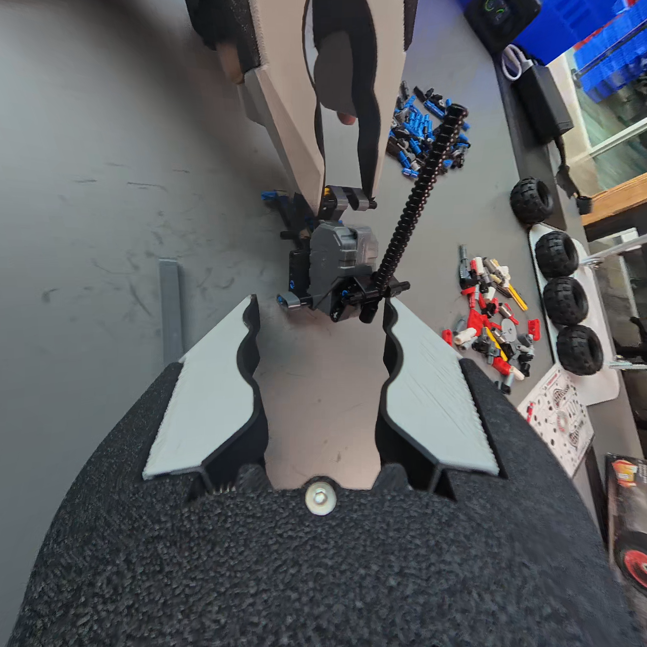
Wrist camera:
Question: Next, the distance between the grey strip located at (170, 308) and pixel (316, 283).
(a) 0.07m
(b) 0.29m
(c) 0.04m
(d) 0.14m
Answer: (a)

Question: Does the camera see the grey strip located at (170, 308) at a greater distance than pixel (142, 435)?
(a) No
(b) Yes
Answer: (b)

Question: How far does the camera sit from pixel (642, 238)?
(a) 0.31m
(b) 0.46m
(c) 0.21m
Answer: (a)

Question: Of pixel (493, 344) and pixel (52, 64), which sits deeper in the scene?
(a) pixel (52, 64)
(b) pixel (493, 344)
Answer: (b)

